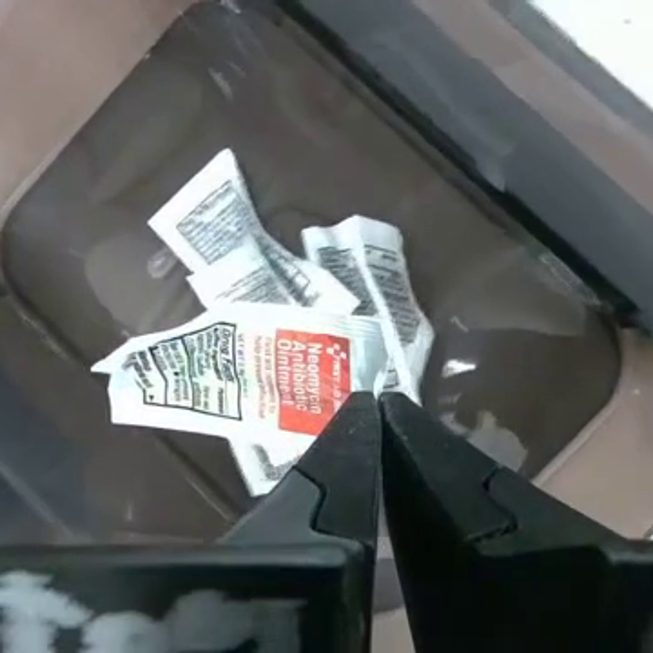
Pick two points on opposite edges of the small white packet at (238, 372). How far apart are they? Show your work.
True size ≈ 3.9 cm
Opposite edges: (228, 437), (249, 302)
Size in the image = √((249 − 228)² + (437 − 302)²) = 137 px
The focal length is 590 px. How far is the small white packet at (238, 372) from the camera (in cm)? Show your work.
Depth = focal length × true size / size in the image = 590 × 3.9 / 137 = 16.8 cm
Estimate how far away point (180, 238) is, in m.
0.18
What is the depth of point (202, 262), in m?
0.17
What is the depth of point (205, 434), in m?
0.18
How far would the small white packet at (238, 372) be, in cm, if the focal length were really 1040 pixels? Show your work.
Depth = focal length × true size / size in the image = 1040 × 3.9 / 137 = 29.6 cm
